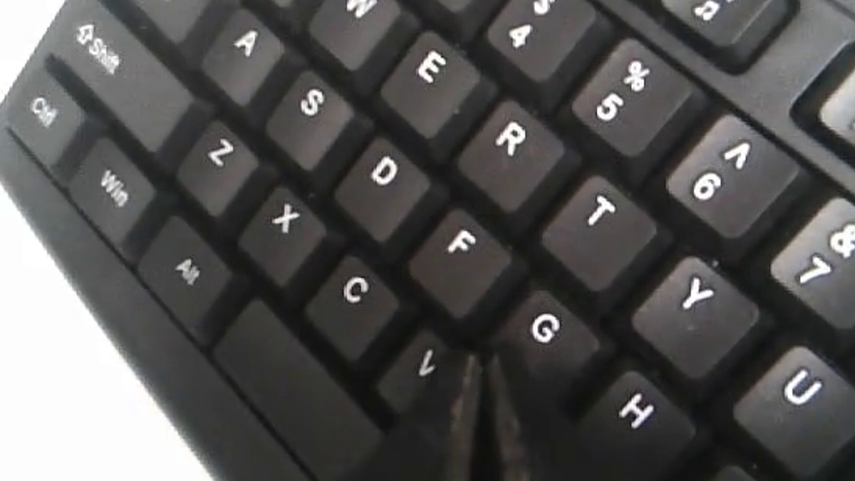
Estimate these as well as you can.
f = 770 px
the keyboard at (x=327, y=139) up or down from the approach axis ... up
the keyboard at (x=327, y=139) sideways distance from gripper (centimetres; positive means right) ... -2.8
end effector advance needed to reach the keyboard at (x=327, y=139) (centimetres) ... 3.6
